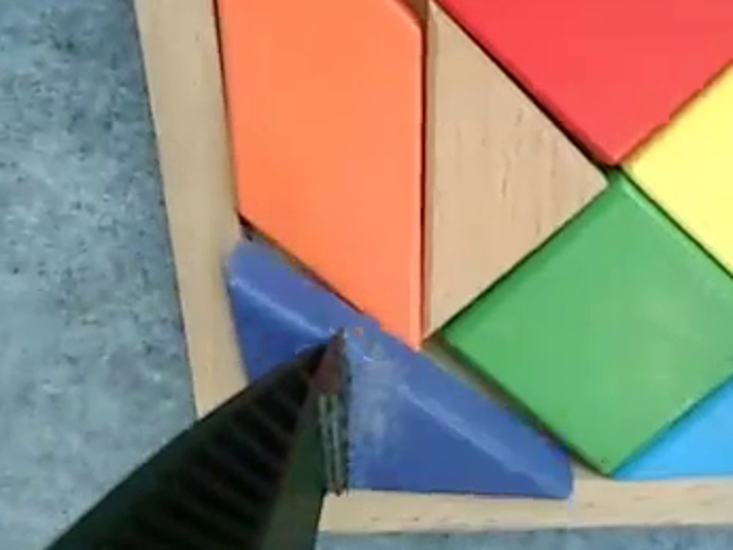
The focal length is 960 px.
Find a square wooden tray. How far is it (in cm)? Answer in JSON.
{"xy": [154, 35], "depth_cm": 12.6}
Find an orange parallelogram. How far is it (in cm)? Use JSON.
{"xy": [315, 98], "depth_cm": 12.7}
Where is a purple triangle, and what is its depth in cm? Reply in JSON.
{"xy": [430, 436], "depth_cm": 14.1}
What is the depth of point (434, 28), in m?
0.12
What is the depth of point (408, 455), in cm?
14.3
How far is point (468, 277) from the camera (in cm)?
13.6
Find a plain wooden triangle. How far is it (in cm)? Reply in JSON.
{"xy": [493, 170], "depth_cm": 13.0}
